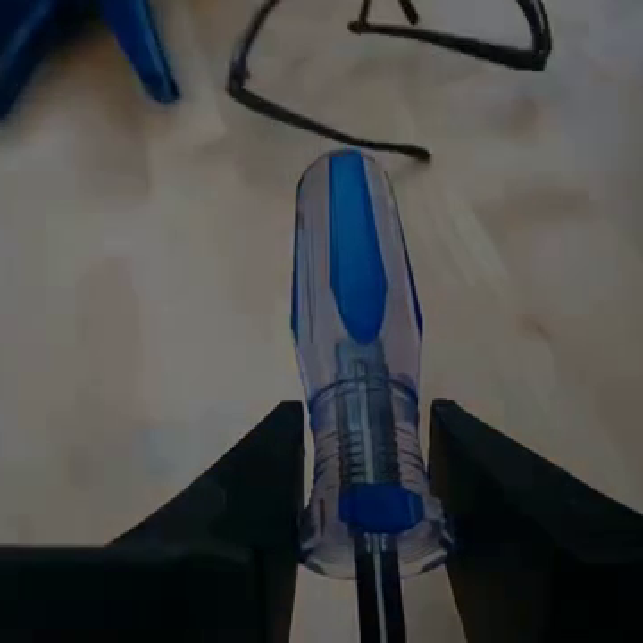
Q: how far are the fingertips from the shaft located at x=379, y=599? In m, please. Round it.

0.04

